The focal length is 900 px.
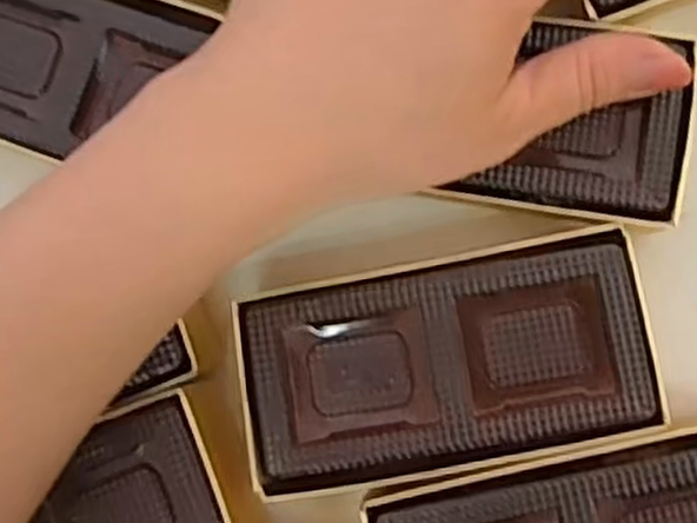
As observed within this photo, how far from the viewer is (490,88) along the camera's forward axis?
229 mm

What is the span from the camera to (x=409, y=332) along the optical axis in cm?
26.5

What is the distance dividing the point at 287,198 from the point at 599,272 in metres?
0.09

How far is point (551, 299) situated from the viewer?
25.9 centimetres

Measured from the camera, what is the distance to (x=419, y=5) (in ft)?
0.70

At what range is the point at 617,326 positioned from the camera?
0.821 ft

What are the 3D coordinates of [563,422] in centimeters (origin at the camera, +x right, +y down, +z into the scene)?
(6.1, 4.5, 25.7)

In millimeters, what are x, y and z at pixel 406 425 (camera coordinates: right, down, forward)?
(17, 46, 262)

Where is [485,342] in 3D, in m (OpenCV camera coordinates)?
(0.040, 0.023, 0.262)

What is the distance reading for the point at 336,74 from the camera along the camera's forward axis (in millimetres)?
213

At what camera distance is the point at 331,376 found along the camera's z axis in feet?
0.87

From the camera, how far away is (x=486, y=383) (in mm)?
261

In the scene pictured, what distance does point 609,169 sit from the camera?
25.8cm
